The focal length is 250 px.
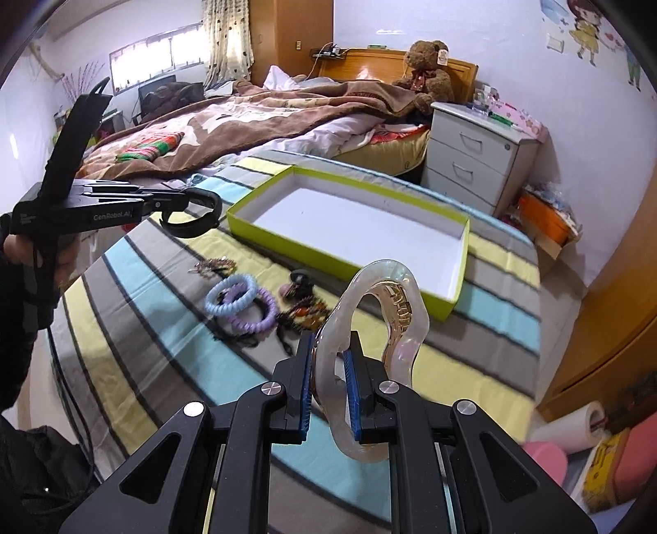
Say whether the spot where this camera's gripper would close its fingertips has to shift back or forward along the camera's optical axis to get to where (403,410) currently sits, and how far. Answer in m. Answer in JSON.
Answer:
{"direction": "back", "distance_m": 0.063}

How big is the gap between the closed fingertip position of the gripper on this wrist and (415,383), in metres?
0.108

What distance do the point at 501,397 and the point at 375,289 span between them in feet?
0.579

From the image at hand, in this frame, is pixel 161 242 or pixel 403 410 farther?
pixel 161 242

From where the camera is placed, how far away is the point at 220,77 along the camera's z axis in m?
1.866

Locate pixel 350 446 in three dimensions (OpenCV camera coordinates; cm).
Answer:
(1.0, 7.7, 9.6)

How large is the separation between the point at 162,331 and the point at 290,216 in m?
0.215

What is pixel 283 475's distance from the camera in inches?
5.51

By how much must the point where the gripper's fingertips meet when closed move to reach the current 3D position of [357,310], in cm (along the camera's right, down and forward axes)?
(2.7, -0.4, 10.9)

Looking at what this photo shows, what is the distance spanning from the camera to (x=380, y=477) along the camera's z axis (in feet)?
0.454

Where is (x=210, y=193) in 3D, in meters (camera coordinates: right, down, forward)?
(-0.112, -0.080, 0.218)

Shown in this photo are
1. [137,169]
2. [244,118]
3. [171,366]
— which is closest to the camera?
[171,366]

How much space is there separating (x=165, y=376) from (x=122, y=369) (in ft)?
0.191

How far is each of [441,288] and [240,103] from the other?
1.742 meters

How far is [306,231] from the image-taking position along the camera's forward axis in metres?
0.311

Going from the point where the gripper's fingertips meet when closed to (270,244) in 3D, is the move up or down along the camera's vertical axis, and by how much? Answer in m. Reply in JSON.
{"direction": "up", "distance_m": 0.072}

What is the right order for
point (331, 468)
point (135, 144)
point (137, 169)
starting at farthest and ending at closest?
1. point (135, 144)
2. point (137, 169)
3. point (331, 468)

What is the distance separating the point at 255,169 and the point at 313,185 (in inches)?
5.79

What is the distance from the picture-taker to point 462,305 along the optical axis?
0.241m

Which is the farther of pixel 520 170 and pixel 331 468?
pixel 520 170

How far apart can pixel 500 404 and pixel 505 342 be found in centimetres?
6.9

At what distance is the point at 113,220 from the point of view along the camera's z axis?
13.3cm

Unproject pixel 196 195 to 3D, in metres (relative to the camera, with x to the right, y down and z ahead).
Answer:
(-0.131, -0.081, 0.222)

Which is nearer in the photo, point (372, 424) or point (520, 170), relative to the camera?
point (372, 424)

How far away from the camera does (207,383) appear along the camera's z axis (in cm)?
18.5

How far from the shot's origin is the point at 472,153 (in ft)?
2.566

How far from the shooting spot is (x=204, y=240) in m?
0.305
